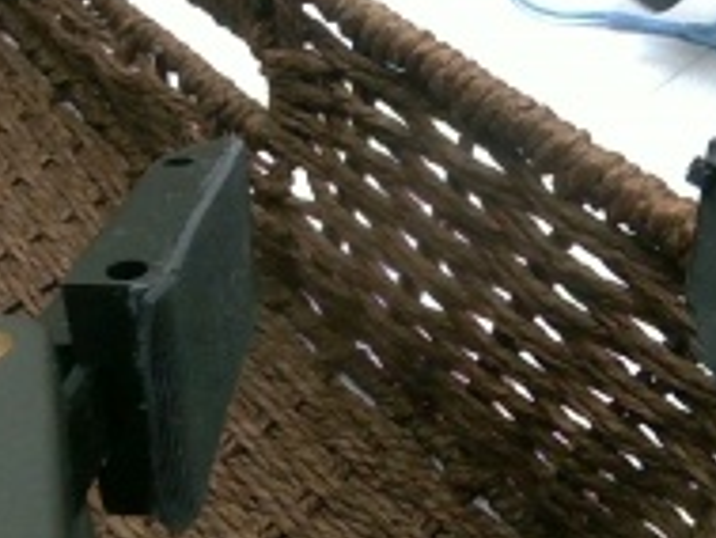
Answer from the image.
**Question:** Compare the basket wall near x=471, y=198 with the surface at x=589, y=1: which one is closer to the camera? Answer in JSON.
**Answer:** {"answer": "basket wall near x=471, y=198"}

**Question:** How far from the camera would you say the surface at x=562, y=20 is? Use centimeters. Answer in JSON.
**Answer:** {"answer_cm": 36.2}

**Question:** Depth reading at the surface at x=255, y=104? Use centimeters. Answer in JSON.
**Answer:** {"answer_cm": 22.1}

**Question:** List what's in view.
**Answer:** A brown woven basket, dark gripper jaws, a white surface and something blue at the top right.

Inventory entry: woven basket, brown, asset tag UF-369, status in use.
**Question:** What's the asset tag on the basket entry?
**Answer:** UF-369

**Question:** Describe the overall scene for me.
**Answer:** The camera is looking down into a brown woven basket with an open weave on one side and a thick wrapped rim. A dark gripper jaw with holes in its top is on the left, and part of another dark piece shows at the right edge. Bright white shows through the gaps and beyond the rim.

